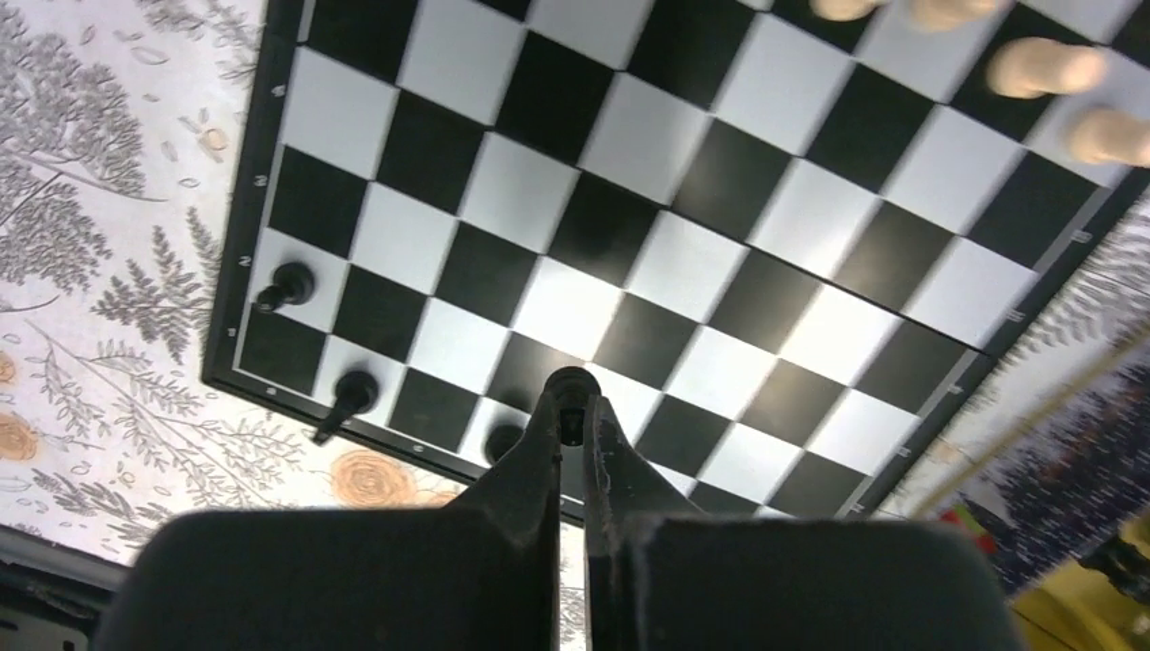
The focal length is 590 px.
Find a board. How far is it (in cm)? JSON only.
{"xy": [716, 200], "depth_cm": 19.5}
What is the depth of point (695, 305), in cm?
21.1
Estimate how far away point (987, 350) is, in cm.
21.3
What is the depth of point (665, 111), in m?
0.185
